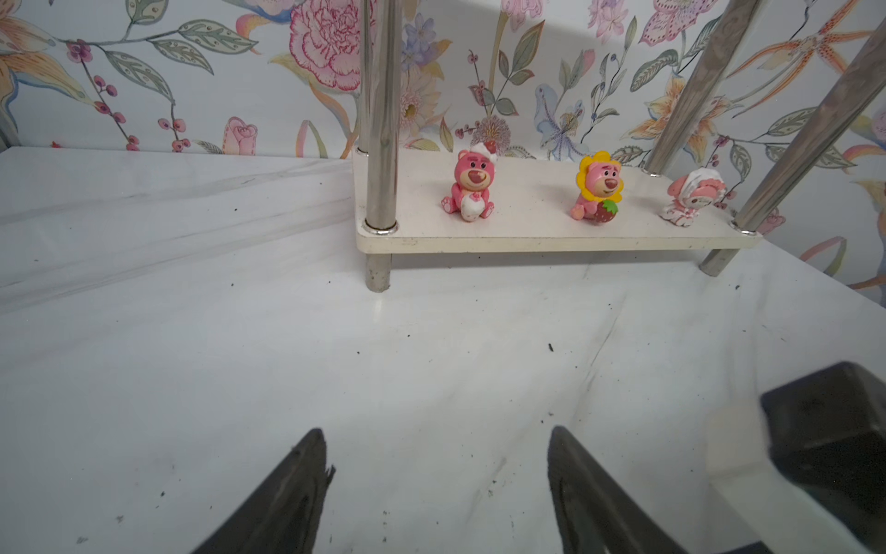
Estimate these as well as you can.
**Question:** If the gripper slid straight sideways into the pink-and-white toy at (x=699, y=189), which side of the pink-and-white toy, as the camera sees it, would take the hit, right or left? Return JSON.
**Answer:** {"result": "left"}

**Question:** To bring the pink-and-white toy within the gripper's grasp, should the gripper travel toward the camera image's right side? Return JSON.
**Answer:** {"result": "yes"}

